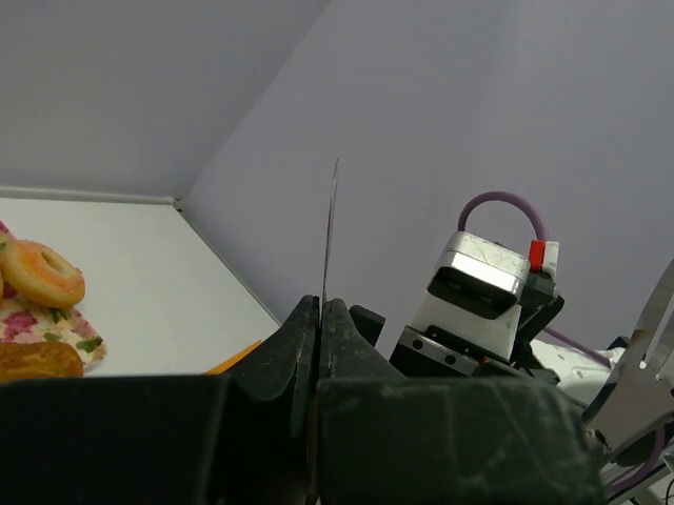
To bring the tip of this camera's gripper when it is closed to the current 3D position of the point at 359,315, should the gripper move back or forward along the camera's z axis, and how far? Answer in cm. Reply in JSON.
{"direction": "forward", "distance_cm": 7.3}

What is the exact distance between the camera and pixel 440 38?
0.766 m

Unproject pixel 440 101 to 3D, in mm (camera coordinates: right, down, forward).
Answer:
(191, -297, 777)

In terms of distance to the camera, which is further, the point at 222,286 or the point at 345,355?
the point at 222,286

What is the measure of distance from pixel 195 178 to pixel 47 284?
0.546 m

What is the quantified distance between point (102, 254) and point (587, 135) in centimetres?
82.5

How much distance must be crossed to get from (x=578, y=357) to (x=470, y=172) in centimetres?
44.8

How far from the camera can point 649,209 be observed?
0.675 metres

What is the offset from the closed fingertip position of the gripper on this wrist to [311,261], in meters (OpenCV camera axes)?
(-0.056, -0.010, 0.742)

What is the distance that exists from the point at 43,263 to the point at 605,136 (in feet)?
2.774

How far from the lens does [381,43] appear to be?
804 millimetres

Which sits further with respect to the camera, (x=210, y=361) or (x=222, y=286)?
(x=222, y=286)

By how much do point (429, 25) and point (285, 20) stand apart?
0.893ft

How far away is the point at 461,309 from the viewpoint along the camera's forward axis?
0.239 metres

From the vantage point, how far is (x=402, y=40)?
2.592 feet

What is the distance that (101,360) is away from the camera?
503mm

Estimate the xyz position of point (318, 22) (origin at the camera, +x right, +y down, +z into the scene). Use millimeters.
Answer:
(-44, -486, 842)

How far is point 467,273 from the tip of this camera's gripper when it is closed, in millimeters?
91

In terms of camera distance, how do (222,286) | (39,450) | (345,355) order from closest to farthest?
(39,450), (345,355), (222,286)

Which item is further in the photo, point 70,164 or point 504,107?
point 504,107

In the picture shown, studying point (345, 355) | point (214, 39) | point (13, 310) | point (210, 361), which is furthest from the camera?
point (214, 39)

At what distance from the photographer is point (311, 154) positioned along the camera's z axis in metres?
0.874

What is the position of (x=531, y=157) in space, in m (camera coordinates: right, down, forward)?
(0.342, -0.181, 0.732)

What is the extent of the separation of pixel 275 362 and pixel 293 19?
0.861 m

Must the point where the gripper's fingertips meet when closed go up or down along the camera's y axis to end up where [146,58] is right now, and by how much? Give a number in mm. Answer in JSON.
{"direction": "up", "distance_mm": 324}

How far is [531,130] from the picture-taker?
2.389ft

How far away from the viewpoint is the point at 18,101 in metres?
0.538
